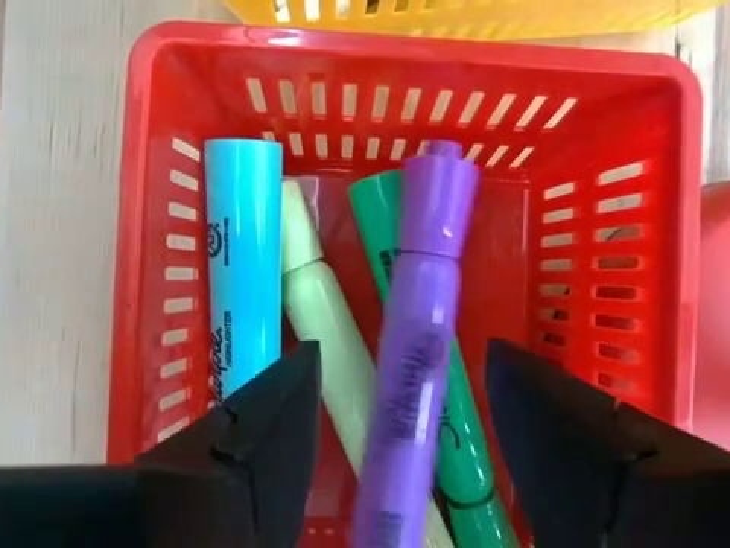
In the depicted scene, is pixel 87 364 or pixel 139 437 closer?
pixel 139 437

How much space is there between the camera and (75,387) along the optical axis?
0.484ft

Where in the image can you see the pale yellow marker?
(324, 335)

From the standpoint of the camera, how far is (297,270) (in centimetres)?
13.0

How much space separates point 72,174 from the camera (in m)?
0.147

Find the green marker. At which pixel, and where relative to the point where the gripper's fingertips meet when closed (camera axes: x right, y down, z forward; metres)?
(452, 426), offset (0.014, 0.023, 0.024)

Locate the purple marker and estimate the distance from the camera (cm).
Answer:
(414,350), 11.8 cm

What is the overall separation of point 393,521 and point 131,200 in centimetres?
8.8

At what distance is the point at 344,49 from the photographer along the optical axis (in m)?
0.095

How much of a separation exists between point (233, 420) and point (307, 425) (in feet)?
0.076

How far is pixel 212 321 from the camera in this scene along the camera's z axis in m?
0.121

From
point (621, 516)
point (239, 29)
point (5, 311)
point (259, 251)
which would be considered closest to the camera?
point (621, 516)

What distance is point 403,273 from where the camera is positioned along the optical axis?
0.122 meters

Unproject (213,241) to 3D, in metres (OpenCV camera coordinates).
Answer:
(-0.036, -0.008, 0.117)

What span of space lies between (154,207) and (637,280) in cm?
10.5

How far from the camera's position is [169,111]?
3.89 inches

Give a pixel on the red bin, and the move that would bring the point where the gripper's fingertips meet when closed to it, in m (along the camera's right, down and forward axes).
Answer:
(178,245), offset (-0.051, -0.024, -0.001)

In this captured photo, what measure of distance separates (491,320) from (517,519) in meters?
0.058

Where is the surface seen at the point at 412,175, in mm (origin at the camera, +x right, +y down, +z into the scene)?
(12, -25, 123)

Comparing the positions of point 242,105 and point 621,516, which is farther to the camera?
point 242,105

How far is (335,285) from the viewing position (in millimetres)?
135
